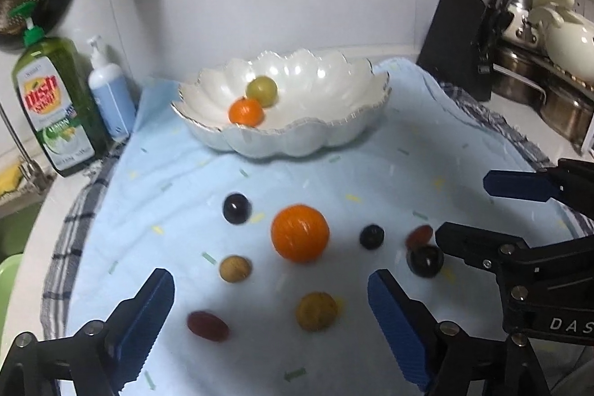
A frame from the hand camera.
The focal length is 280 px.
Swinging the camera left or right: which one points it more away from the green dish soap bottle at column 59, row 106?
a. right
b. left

a. right

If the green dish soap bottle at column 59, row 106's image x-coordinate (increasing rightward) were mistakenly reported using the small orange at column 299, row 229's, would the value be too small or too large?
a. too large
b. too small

a. too large

